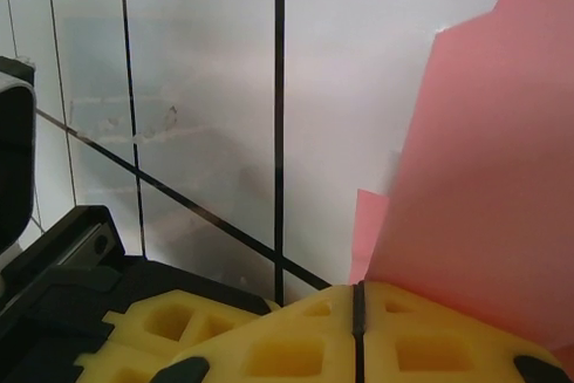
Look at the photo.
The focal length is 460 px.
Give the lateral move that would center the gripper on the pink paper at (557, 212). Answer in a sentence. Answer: The left/right gap between the gripper fingers and the pink paper at (557, 212) measures 2.9 cm right.
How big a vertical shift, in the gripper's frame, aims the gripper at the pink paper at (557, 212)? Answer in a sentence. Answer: To bring the jaws onto the pink paper at (557, 212) vertically in the wrist view, the gripper should travel 3.1 cm up.
